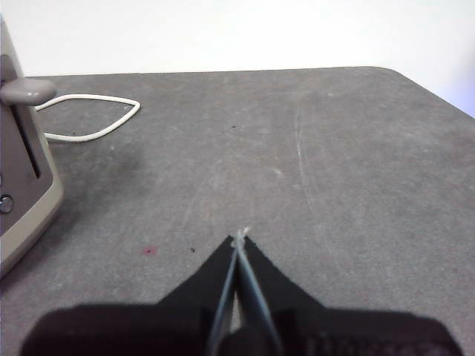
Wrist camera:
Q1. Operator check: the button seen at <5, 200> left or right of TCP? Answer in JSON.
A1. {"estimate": "left"}

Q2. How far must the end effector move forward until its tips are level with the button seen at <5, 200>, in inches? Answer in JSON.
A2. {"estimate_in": 4.0}

